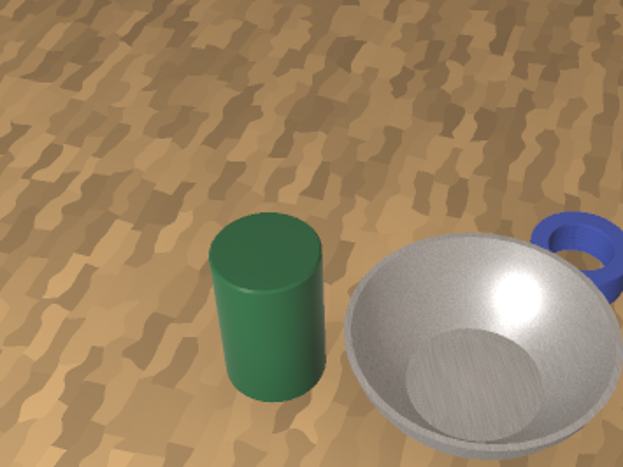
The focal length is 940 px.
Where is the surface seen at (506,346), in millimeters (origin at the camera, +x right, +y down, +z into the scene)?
(90, 52, 429)

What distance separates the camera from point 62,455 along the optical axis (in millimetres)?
402

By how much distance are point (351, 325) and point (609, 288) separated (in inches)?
5.23

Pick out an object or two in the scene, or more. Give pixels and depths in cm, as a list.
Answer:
- cylinder (271, 304): 36.9 cm

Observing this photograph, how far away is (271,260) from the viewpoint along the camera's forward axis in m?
0.376

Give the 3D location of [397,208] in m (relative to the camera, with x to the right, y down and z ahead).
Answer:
(0.046, -0.014, 0.502)

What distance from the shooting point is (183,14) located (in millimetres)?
645

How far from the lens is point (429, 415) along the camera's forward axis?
1.325 ft

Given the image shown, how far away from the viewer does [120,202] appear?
512 millimetres

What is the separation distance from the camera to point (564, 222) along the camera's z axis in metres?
0.464

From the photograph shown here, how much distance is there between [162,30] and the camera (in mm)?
632

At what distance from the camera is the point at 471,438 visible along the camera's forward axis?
1.296 ft
